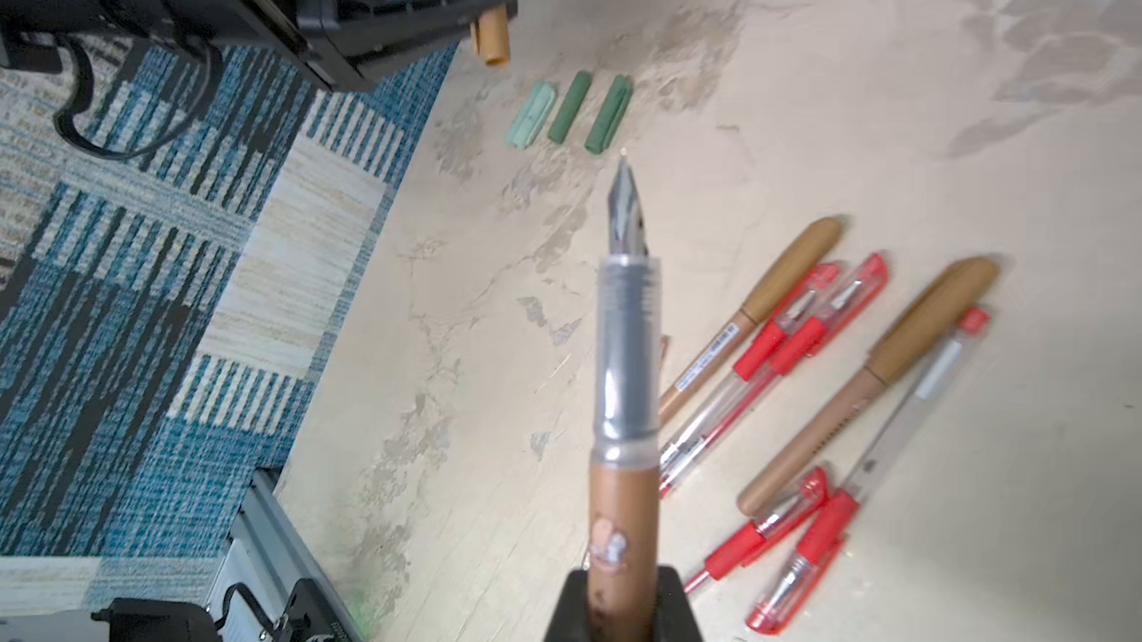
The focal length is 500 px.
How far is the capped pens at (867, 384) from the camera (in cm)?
19.4
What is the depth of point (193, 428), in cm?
54.6
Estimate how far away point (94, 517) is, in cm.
49.8
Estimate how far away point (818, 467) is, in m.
0.21
